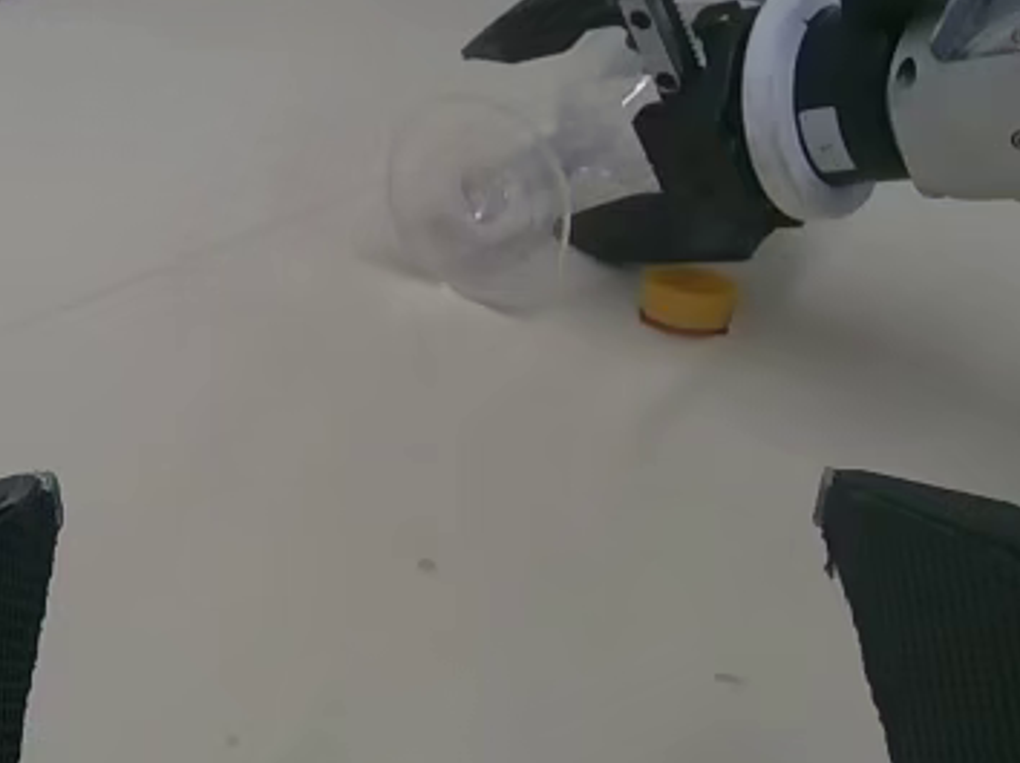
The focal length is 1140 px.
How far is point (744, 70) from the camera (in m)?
0.318
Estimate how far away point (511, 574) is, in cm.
26.6
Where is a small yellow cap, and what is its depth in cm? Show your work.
Position in the image: (684, 303)
Opposite edges: (638, 302), (736, 302)
Span in the image = 736 − 638 = 98 px
Actual span ≈ 3.0 cm
Distance = focal length × actual span / span in the image = 1140 × 3.0 / 98 = 34.9 cm
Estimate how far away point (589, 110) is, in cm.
35.7
